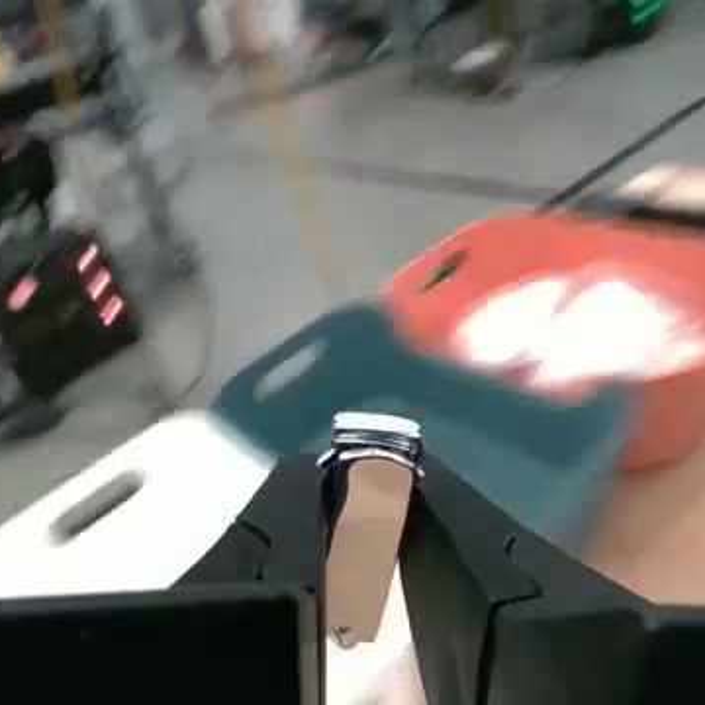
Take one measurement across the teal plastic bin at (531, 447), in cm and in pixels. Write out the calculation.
Real span ≈ 20.7 cm
Opposite edges: (258, 359), (613, 475)
Span in the image = √((613 − 258)² + (475 − 359)²) = 373 px
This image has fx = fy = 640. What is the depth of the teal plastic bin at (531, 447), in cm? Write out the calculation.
Distance from the camera = focal length × real span ÷ span in the image = 640 × 20.7 ÷ 373 = 35.5 cm
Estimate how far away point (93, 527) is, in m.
0.345
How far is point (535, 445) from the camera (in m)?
0.355
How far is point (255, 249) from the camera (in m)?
2.908
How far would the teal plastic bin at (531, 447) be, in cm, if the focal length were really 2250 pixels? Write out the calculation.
Distance from the camera = focal length × real span ÷ span in the image = 2250 × 20.7 ÷ 373 = 124.9 cm
